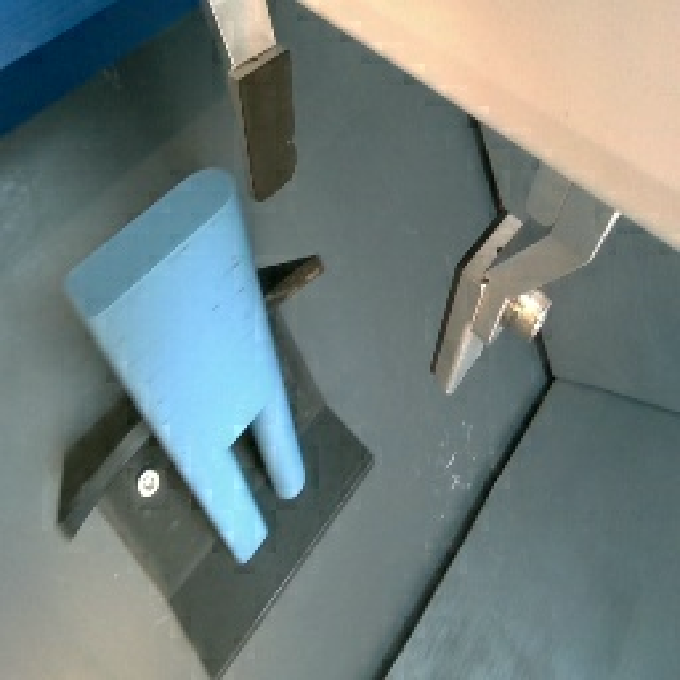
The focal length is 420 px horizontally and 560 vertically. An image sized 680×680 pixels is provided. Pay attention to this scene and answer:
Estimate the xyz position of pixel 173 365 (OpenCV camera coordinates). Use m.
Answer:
(-0.049, 0.006, 0.129)

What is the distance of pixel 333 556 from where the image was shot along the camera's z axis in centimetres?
27.6

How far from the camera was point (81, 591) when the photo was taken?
199 mm

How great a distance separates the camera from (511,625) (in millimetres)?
304

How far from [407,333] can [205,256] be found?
206 millimetres

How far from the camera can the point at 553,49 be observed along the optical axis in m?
0.067

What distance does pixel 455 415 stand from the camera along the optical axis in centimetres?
33.3

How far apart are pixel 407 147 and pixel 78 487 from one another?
10.08 inches

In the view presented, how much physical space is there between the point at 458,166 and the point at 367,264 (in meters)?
0.109

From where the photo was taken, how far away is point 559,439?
1.198ft

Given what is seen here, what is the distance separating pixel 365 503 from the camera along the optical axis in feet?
0.946

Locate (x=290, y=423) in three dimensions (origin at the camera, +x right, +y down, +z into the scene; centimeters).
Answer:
(-2.0, 3.1, 20.4)

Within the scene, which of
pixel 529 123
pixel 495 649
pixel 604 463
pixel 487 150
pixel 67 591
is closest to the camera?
pixel 529 123

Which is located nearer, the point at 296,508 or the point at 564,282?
the point at 296,508

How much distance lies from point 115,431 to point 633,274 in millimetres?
390

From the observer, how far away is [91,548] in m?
0.201

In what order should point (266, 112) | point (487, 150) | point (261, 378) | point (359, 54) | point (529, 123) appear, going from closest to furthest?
point (529, 123) < point (266, 112) < point (261, 378) < point (359, 54) < point (487, 150)

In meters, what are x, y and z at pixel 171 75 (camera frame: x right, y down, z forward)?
(-0.084, -0.103, 0.214)

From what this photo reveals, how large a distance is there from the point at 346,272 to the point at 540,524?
22.5 centimetres

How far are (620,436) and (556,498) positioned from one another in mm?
82

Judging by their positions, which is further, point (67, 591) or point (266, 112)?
point (67, 591)

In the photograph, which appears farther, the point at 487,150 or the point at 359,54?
the point at 487,150

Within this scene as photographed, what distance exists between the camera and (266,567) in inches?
8.62
